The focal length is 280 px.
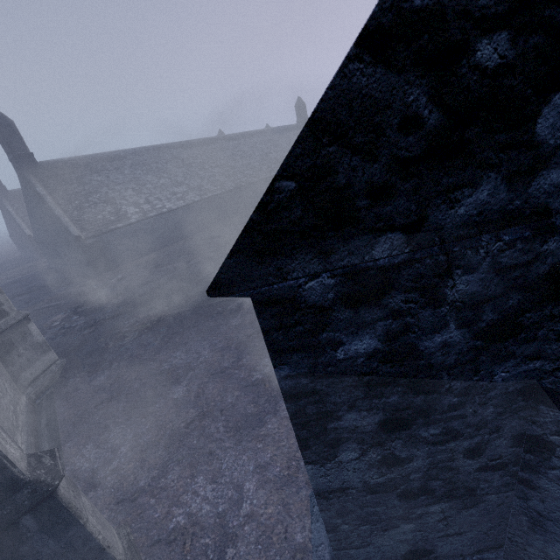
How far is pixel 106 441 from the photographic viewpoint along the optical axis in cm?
675

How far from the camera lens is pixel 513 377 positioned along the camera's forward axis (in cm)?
130

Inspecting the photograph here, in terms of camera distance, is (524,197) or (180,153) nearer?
(524,197)

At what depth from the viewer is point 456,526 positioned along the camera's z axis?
186 cm

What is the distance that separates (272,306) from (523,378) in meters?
1.23

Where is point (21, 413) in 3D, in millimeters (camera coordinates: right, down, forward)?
(-6987, 3606, 7566)

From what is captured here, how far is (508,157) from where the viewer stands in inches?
36.6

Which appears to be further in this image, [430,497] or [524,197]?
[430,497]

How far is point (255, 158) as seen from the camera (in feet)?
122

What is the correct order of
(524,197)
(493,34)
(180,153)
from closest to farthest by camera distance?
(493,34) < (524,197) < (180,153)

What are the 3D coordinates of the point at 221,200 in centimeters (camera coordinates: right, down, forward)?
(-632, -860, 3041)

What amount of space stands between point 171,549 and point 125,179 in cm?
2833

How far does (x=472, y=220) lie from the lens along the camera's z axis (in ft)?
3.39

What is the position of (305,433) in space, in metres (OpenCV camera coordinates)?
(0.14, 0.81, 1.48)

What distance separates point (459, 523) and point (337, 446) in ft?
3.85

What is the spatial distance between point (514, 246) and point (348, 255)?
2.03ft

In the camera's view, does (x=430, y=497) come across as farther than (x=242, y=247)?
Yes

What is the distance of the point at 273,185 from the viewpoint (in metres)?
0.92

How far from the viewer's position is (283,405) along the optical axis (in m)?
6.49

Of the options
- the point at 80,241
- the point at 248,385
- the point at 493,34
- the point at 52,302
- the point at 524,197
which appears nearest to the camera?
the point at 493,34

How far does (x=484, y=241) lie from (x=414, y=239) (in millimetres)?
264

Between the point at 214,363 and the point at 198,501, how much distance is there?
12.4ft

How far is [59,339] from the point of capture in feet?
41.7
